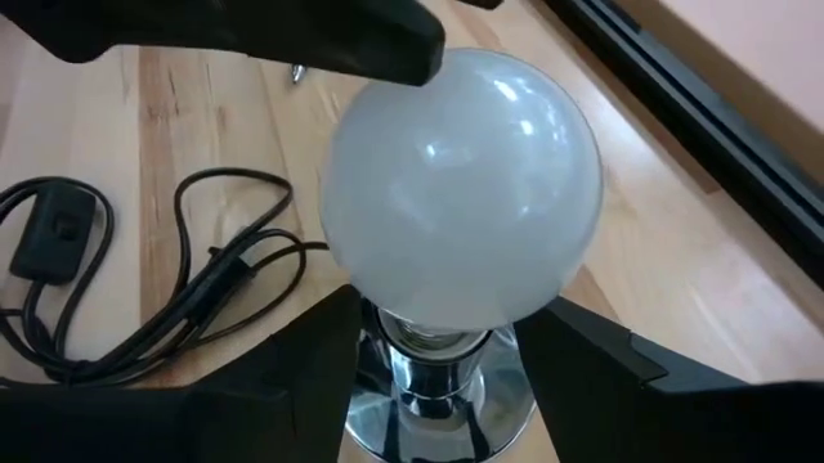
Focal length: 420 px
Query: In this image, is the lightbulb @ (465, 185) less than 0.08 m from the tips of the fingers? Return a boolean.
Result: true
